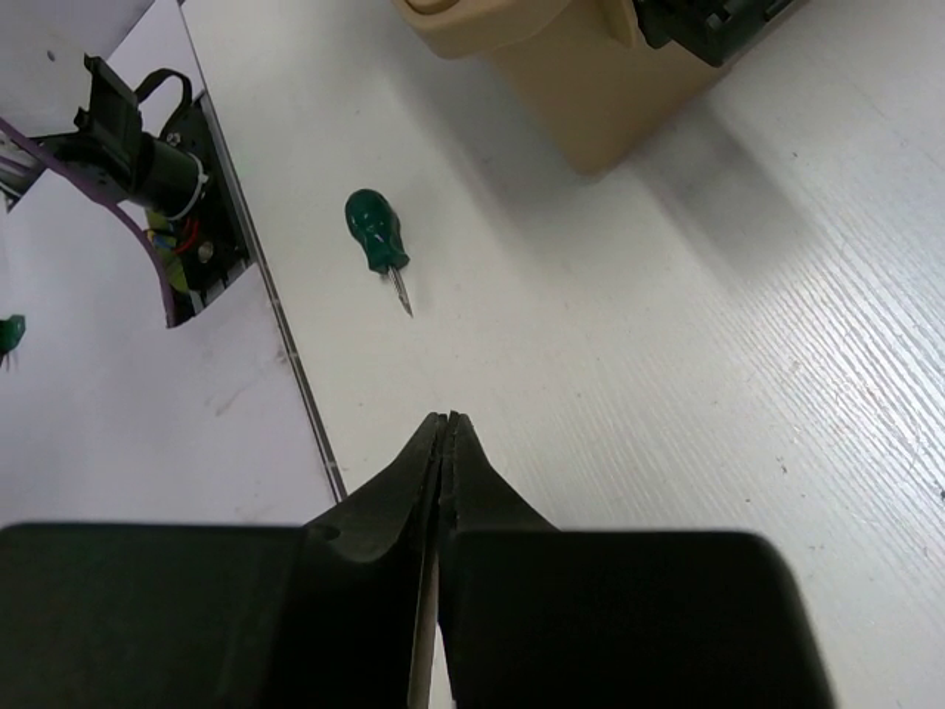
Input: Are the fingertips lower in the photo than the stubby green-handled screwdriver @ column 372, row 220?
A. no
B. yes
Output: B.
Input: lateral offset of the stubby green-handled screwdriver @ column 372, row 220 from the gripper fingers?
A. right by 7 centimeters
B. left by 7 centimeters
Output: B.
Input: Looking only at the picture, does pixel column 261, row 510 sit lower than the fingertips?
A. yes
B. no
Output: A.
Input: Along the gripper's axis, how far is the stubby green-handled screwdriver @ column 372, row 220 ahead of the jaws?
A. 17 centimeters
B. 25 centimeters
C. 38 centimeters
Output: B.
